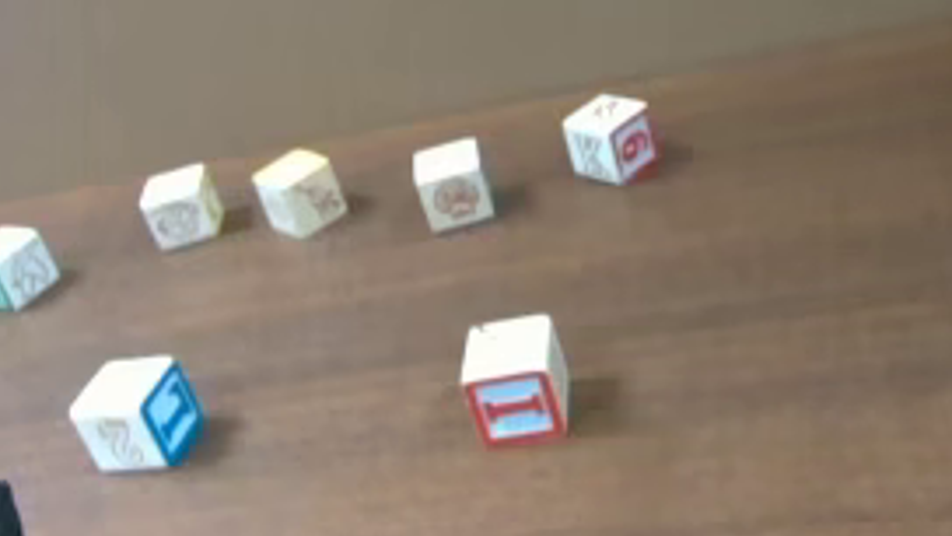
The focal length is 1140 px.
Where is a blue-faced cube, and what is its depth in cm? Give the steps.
Pixel: (141, 418)
Endpoints: (108, 363), (166, 467)
Span in the image = sqrt((166 - 108)^2 + (467 - 363)^2) = 119 px
Real span: about 4.5 cm
Distance = focal length * real span / span in the image = 1140 * 4.5 / 119 = 43.1 cm
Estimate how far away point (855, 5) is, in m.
0.601
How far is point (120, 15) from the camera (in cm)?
63.3
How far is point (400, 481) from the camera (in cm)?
38.4
